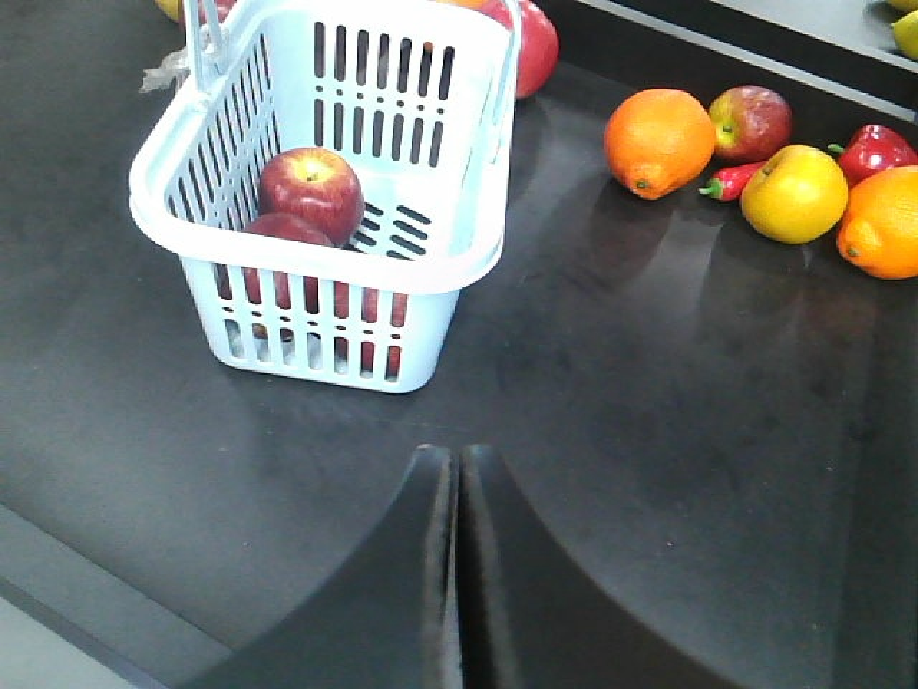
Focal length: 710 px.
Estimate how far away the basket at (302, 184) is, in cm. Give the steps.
True span ≈ 19.9 cm
Edge pixels: (130, 170), (507, 201)
Span in the image = √((507 − 130)² + (201 − 170)²) = 378 px
Depth = focal length × true span ÷ span in the image = 710 × 19.9 ÷ 378 = 37.4 cm
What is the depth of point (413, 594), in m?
0.074
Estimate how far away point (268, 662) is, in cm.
6.0
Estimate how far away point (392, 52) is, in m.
0.543
